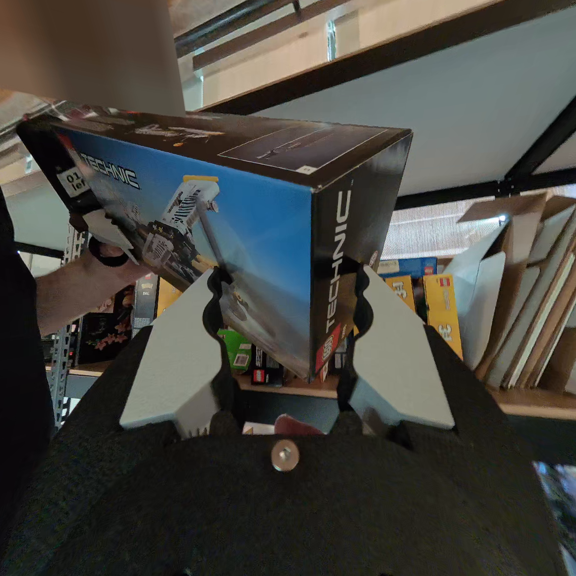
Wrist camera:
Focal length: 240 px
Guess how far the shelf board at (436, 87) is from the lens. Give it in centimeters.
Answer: 51.0 centimeters
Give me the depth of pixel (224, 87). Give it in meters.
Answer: 1.416 meters
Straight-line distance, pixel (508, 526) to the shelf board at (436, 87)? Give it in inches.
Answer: 28.1 inches
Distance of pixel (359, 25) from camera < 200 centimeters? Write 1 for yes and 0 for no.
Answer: 1
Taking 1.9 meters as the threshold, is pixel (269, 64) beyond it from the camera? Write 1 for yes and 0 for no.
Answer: 0
